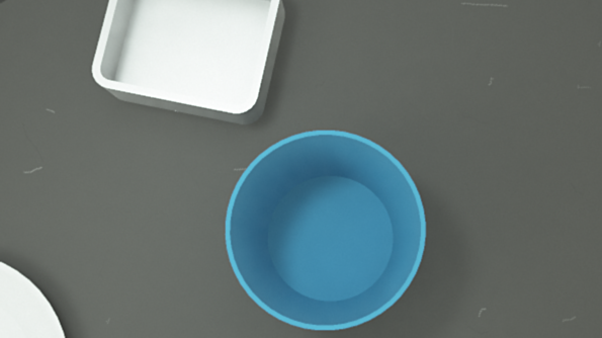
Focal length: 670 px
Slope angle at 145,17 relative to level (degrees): 0
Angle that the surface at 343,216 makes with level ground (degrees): 0
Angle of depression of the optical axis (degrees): 79
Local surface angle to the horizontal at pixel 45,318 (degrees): 22
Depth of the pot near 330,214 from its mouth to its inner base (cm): 7.2
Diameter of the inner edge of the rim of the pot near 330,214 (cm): 9.8
